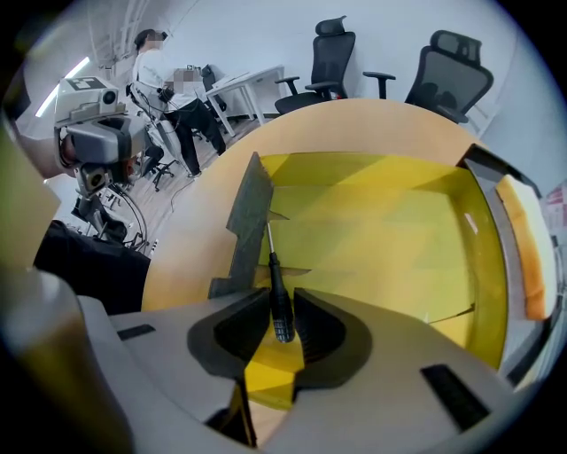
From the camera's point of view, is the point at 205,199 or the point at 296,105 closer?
the point at 205,199

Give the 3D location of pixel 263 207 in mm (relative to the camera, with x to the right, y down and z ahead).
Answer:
(-23, -20, 143)

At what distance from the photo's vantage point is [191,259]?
6.26 inches

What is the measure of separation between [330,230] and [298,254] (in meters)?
0.040

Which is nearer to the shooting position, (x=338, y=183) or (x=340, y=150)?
(x=338, y=183)

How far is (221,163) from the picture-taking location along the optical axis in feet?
0.734

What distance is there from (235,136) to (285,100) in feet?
3.585

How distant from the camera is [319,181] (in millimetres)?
144

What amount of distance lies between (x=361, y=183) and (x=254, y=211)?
11.8 centimetres

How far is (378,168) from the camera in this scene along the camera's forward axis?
0.358 feet

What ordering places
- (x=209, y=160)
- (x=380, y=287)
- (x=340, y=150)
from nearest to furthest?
(x=380, y=287) < (x=340, y=150) < (x=209, y=160)

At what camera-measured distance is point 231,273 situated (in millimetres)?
97

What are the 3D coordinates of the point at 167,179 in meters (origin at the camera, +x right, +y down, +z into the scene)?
(-2.075, -0.806, 1.856)

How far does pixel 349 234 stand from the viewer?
4.88 inches

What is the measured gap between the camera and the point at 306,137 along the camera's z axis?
7.92 inches

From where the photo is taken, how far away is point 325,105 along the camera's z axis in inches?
9.56
